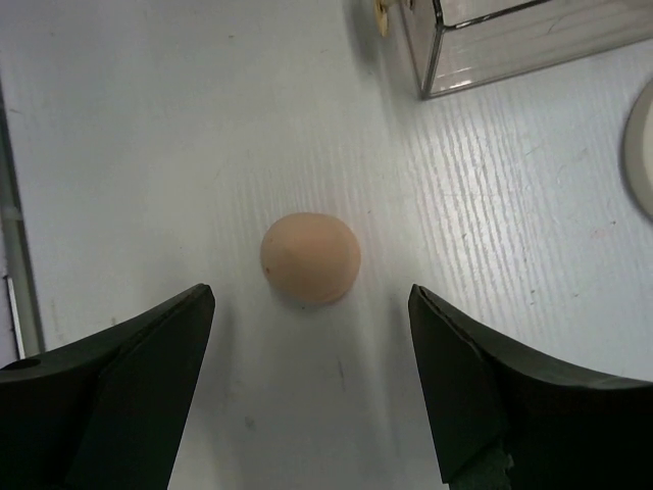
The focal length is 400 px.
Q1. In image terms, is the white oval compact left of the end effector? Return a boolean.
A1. false

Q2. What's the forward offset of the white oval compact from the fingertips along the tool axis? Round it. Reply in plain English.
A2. 5 cm or so.

